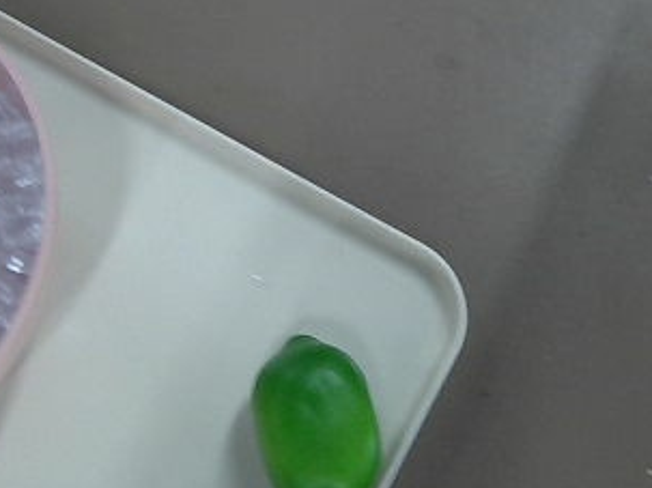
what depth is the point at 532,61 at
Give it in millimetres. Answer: 479mm
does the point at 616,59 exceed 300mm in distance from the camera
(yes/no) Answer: Yes
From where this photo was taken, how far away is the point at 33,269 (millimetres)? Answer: 371mm
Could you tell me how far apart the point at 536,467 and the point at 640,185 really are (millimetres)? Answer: 137mm
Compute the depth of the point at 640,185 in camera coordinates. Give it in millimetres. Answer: 463mm
